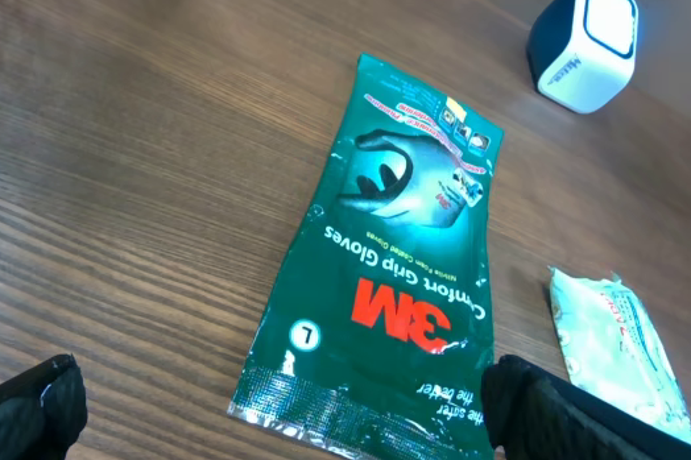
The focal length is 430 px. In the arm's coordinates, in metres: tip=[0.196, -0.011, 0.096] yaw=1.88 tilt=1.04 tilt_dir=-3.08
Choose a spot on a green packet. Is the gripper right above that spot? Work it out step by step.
Green packet: at (372, 352)
Where the gripper would land: (186, 425)
Gap right in the picture ≈ 0.088 m
Gap up in the picture ≈ 0.037 m
Picture right, in the arm's axes = (cos(yaw), sin(yaw)) = (cos(1.88), sin(1.88)) = (-0.304, 0.953)
Picture up, in the arm's axes = (-sin(yaw), cos(yaw)) = (-0.953, -0.304)
Move = gap right × picture right + gap up × picture up = 0.088 × (-0.304, 0.953) + 0.037 × (-0.953, -0.304) = (-0.062, 0.073) m
New position = tip + move = (0.196, -0.011) + (-0.062, 0.073) = (0.134, 0.062) m
Length of the move = √((-0.062)² + 0.073²) = 0.096 m
Lined up (within 0.02 m)? 0.096 ≥ 0.02, so no
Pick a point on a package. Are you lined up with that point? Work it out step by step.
Package: at (612, 348)
Where the gripper would land: (186, 425)
Gap right in the picture ≈ 0.272 m
Gap up in the picture ≈ 0.055 m
Picture right, in the arm's axes = (cos(yaw), sin(yaw)) = (cos(1.88), sin(1.88)) = (-0.304, 0.953)
Picture up, in the arm's axes = (-sin(yaw), cos(yaw)) = (-0.953, -0.304)
Move = gap right × picture right + gap up × picture up = 0.272 × (-0.304, 0.953) + 0.055 × (-0.953, -0.304) = (-0.135, 0.242) m
New position = tip + move = (0.196, -0.011) + (-0.135, 0.242) = (0.061, 0.231) m
Length of the move = √((-0.135)² + 0.242²) = 0.277 m
Lined up (within 0.02 m)? 0.277 ≥ 0.02, so no
